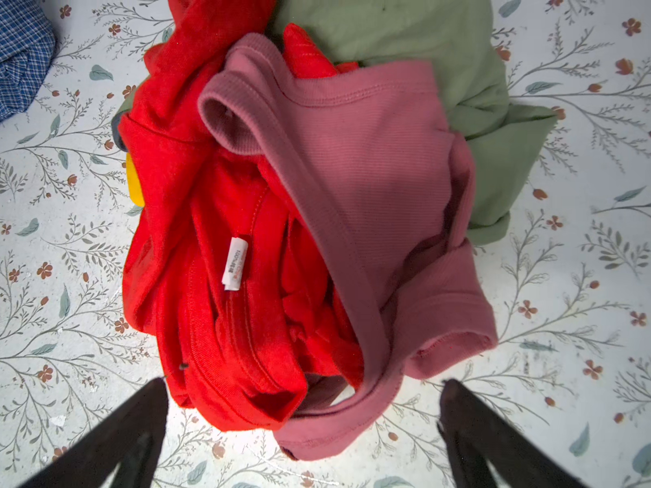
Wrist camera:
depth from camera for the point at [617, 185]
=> Looking through the camera, the point at [617, 185] is about 25.8 centimeters away.
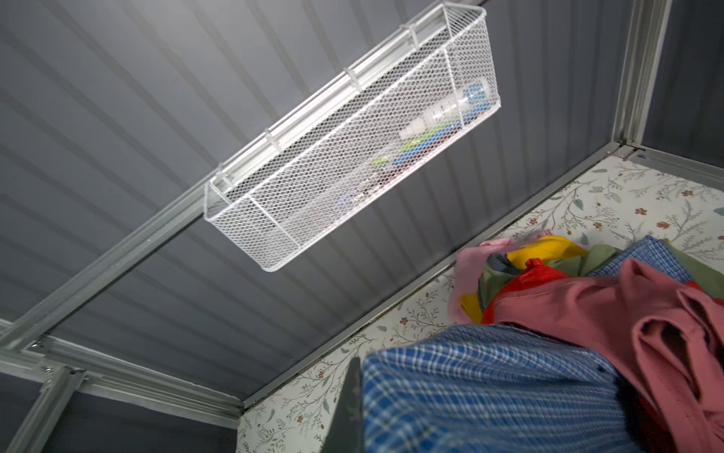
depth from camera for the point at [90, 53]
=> Looking through the camera, the point at [90, 53] is about 28.0 centimeters away.
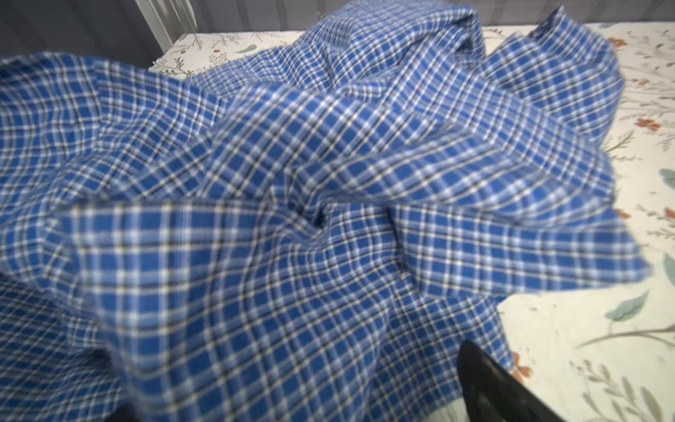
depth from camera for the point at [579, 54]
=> Looking through the camera, the point at [579, 54] is about 13.4 centimeters away.
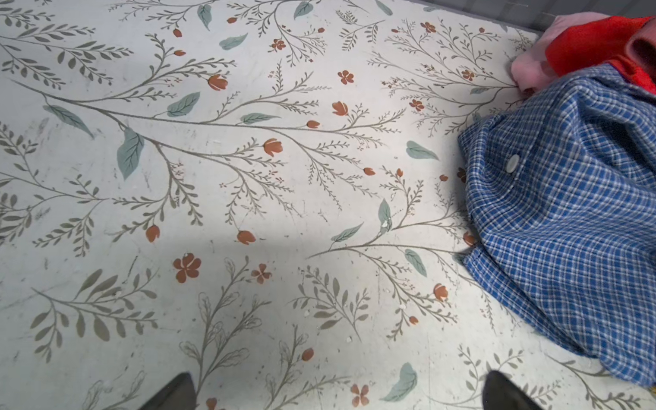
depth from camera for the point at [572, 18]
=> Looking through the camera, the point at [572, 18] is about 37.2 centimeters away.
